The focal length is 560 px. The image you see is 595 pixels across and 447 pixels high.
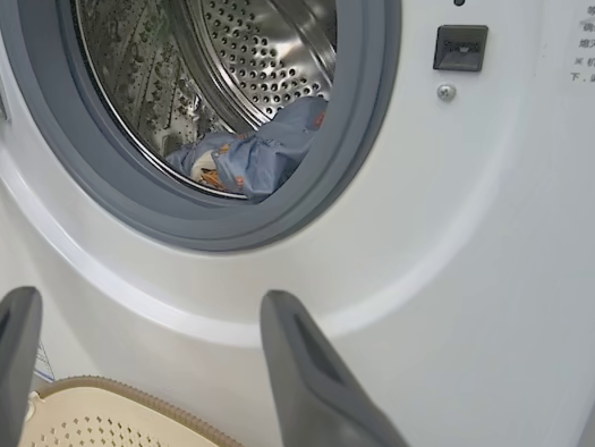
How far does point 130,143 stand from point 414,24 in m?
0.30

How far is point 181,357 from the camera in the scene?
0.48m

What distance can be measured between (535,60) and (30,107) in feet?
1.21

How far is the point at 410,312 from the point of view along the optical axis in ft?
1.15

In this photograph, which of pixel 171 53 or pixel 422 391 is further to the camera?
pixel 171 53

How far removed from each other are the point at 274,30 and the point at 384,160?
1.248 feet

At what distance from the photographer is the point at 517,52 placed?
27.3cm

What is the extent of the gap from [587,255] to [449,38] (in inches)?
4.56

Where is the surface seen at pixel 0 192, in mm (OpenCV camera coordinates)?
(-289, -31, 498)

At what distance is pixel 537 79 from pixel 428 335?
0.15 m

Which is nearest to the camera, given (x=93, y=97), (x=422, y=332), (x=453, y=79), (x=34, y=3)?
(x=453, y=79)

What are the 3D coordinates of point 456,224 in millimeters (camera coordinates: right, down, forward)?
(79, 0, 322)

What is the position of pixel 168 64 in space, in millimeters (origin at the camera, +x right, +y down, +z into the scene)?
(-150, -191, 646)

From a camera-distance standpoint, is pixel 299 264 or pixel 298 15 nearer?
pixel 299 264

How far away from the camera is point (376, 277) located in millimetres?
366

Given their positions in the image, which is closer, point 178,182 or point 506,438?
point 506,438

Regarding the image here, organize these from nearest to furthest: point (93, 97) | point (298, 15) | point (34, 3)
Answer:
point (34, 3), point (93, 97), point (298, 15)

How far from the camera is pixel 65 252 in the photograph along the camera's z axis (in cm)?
49.4

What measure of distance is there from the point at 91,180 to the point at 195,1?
1.002 ft

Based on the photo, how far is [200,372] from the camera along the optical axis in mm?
472

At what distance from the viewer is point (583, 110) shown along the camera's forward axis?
26.3 cm

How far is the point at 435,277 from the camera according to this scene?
0.33m

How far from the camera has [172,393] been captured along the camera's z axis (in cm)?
50.6
